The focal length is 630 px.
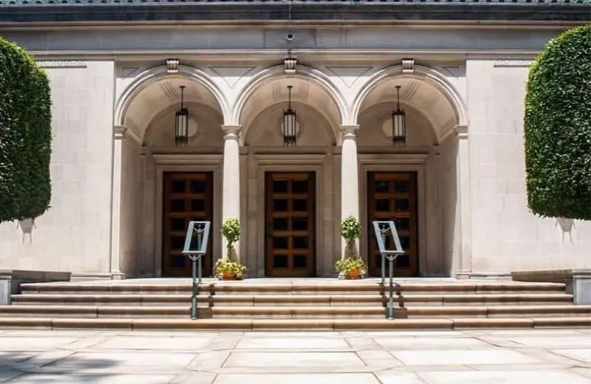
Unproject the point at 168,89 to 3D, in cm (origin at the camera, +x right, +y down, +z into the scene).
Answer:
(-316, -254, 1564)

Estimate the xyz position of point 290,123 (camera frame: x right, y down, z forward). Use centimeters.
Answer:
(-12, -168, 1547)

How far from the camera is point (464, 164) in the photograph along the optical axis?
1440 centimetres

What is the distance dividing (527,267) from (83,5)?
458 inches

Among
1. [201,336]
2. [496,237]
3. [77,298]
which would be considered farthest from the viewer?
[496,237]

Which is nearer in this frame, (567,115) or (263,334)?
(263,334)

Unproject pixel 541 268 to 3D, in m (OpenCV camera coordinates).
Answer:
(5.52, 1.71, 14.11)

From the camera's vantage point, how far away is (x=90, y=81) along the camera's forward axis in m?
14.5

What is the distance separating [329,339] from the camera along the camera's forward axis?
859 cm

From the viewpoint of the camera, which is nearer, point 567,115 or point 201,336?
point 201,336

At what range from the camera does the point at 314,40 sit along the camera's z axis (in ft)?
47.5

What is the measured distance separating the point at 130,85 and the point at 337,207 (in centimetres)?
609

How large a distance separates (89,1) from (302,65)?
16.9 ft

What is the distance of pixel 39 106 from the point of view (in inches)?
510

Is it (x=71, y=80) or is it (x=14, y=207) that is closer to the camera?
(x=14, y=207)

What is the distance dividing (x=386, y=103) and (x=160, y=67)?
6042 millimetres

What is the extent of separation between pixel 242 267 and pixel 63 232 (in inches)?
164

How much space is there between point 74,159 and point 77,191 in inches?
28.8

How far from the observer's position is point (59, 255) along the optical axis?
1414 centimetres

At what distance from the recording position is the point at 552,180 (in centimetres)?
1215

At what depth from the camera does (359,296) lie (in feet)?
35.5

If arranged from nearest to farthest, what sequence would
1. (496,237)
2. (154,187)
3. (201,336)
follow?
(201,336) → (496,237) → (154,187)

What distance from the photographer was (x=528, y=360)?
6559 millimetres
